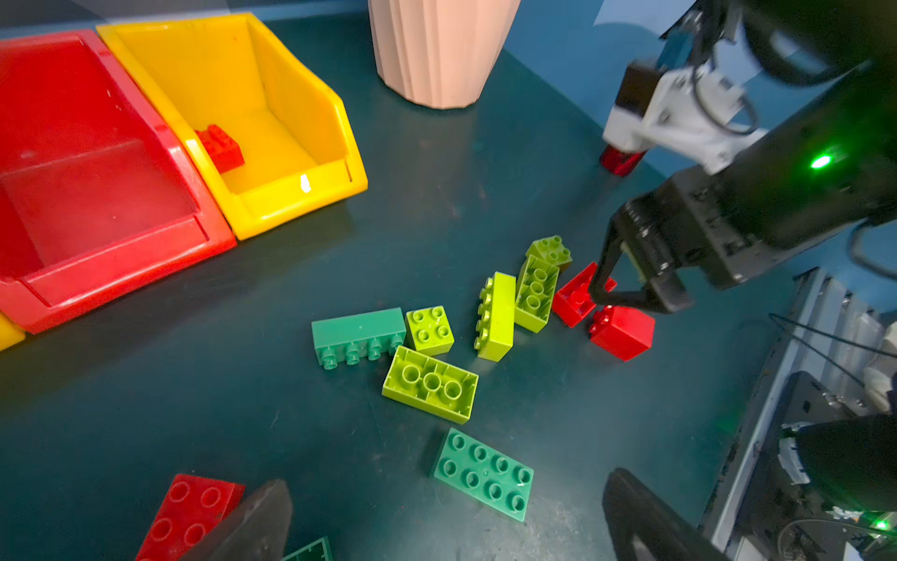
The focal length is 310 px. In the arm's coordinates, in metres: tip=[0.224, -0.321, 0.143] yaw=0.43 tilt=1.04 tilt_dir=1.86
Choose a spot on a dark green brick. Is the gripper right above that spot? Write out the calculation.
Dark green brick: at (490, 466)
Spot straight below the gripper: (398, 486)
Gap right in the picture ~ 0.057 m
Gap up in the picture ~ 0.010 m
Picture right, in the arm's axes = (cos(yaw), sin(yaw)) = (cos(0.43), sin(0.43)) = (0.909, 0.417)
Picture up, in the arm's axes = (-sin(yaw), cos(yaw)) = (-0.417, 0.909)
Move = gap right * picture right + gap up * picture up = 0.057 * (0.909, 0.417) + 0.010 * (-0.417, 0.909) = (0.048, 0.033) m
Goal = tip + move = (0.224, -0.321) + (0.048, 0.033) = (0.272, -0.288) m
Distance to move = sqrt(0.048**2 + 0.033**2) = 0.058 m
Lined up (within 0.02 m)? 0.058 >= 0.02, so no
